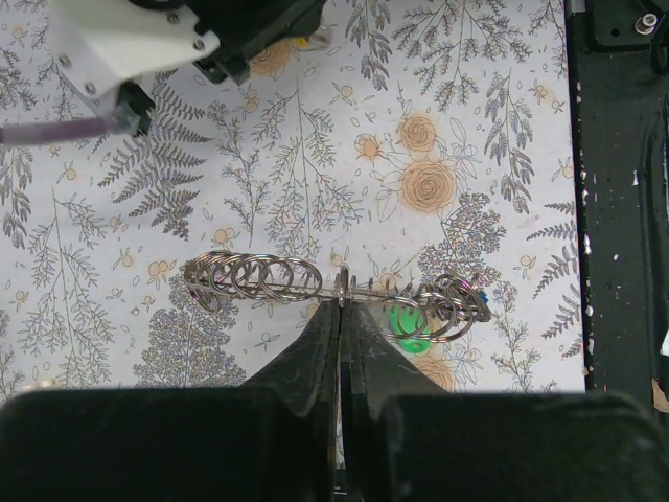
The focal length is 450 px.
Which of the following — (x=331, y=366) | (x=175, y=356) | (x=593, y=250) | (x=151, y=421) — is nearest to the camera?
(x=151, y=421)

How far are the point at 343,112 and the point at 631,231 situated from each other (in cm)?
23.2

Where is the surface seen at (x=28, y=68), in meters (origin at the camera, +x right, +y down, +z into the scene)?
(-0.259, -0.155, 0.390)

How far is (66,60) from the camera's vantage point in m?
0.23

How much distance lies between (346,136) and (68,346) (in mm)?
279

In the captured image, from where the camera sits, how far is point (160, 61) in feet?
0.74

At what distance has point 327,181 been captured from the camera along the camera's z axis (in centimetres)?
34.9

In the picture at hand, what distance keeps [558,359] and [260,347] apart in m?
0.22

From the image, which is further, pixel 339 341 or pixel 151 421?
pixel 339 341

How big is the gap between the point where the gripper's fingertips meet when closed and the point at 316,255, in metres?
0.20

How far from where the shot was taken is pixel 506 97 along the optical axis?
1.099ft

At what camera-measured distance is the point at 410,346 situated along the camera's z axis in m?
0.33

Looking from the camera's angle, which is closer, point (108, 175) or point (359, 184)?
point (359, 184)

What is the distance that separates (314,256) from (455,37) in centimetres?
20.2

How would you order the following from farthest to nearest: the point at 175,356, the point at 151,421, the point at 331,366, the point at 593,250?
the point at 175,356 → the point at 593,250 → the point at 331,366 → the point at 151,421

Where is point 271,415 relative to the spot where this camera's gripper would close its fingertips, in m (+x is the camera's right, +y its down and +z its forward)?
(-0.009, -0.007, -0.112)

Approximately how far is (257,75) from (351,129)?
0.09 metres

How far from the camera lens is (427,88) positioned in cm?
34.4

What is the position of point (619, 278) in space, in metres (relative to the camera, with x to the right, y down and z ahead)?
(0.206, 0.020, 0.314)

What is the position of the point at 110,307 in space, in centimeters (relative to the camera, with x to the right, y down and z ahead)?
(-17.9, 4.6, 36.5)

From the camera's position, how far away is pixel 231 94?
36.4 cm

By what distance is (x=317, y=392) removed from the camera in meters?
0.07

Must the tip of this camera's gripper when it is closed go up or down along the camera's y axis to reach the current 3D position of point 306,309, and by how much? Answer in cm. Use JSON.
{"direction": "down", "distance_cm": 2.4}

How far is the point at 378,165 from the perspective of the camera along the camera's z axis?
0.34 metres

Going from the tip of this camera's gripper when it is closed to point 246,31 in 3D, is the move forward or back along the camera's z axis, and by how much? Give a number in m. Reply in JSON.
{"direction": "forward", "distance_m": 0.084}

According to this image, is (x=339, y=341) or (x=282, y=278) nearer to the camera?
(x=339, y=341)

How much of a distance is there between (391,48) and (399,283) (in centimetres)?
18.3
